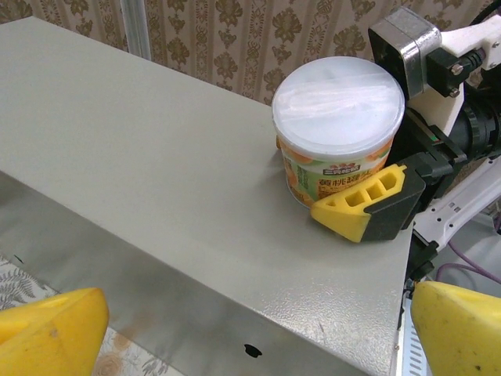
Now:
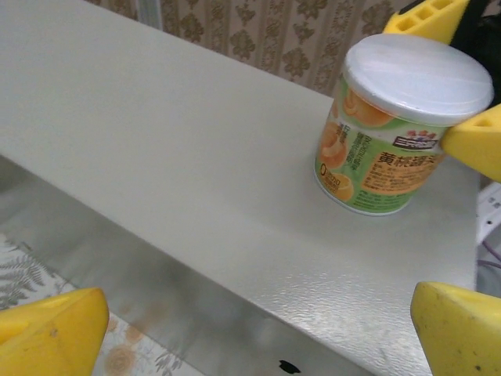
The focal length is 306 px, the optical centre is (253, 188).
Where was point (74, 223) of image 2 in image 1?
[64, 230]
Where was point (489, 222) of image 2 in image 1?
[451, 225]
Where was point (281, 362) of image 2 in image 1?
[246, 346]
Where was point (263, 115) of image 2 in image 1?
[232, 132]
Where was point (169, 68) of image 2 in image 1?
[150, 92]
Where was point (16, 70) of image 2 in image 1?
[12, 97]
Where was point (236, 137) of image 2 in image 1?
[207, 152]
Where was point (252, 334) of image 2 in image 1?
[219, 320]
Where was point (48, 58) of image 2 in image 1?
[41, 85]
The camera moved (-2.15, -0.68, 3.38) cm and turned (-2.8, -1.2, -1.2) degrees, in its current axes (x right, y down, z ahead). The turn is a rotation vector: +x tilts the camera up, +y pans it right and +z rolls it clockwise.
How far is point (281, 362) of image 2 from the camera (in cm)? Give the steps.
Same point in image 1: (246, 346)
Lens distortion: small
With the camera's turn undone = (246, 346) rotated by (2.8, 1.2, 1.2) degrees = (249, 327)
Shift in y = 327 - 362 = -35 px
Pixels from centre = 327 - 188 = 139 px
Depth = (focal length * move down - pixels from centre * move ahead) / shift = (306 * (-0.68) - 139 * 3.38) / (-35) = (-208.08 - 469.82) / (-35) = -677.9 / (-35) = 19.4 cm
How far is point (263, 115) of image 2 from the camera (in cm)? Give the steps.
Same point in image 1: (232, 132)
Lens distortion: small
With the camera's turn undone = (232, 132) rotated by (2.8, 1.2, 1.2) degrees = (240, 116)
Shift in x = 240 - 263 = -23 px
Pixels from centre = 240 - 253 = -13 px
Depth = (focal length * move right - pixels from centre * move ahead) / shift = (306 * (-2.15) - (-13) * 3.38) / (-23) = (-657.9 - (-43.94)) / (-23) = -613.96 / (-23) = 26.7 cm
